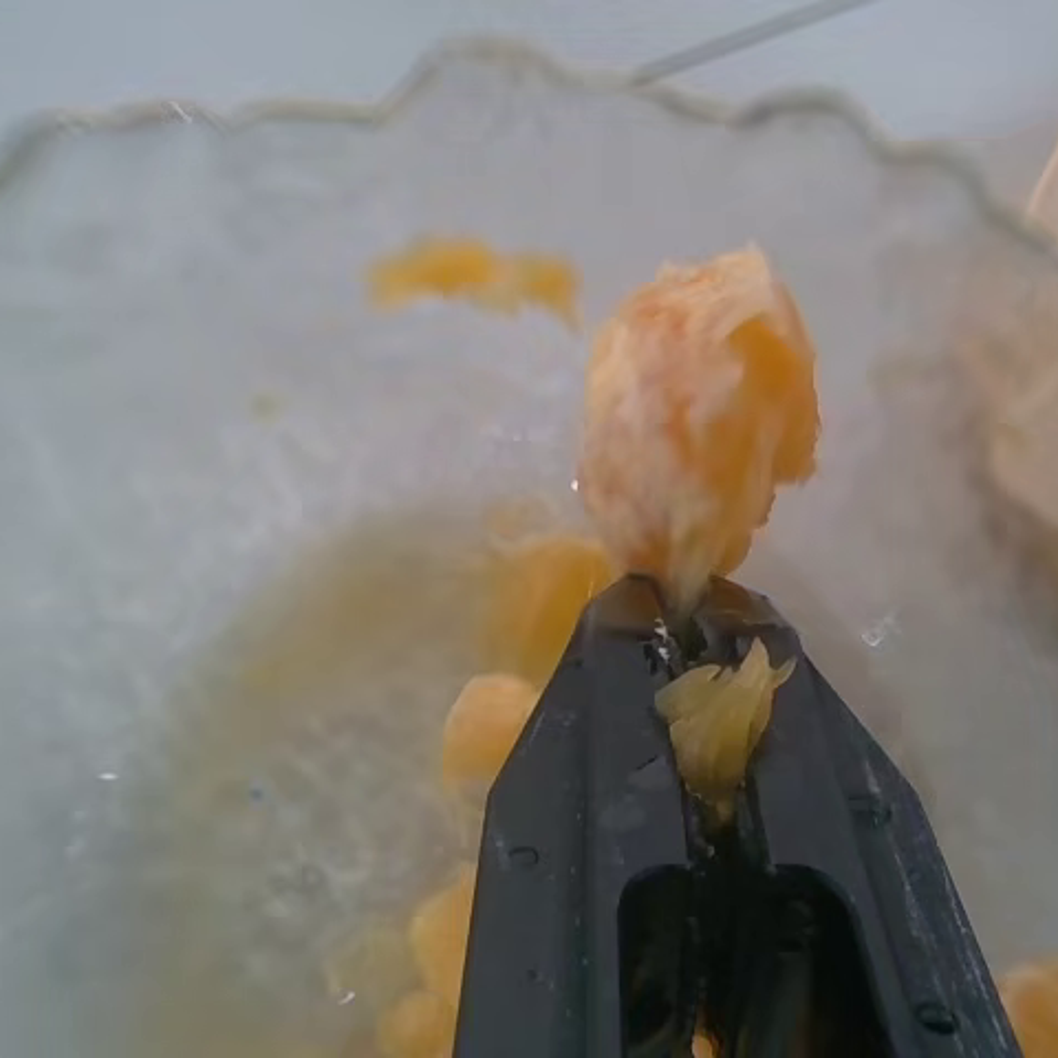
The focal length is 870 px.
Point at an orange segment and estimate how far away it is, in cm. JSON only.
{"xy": [704, 402], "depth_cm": 8.7}
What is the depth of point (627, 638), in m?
0.082
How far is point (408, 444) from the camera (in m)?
0.156
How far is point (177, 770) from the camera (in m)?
0.135
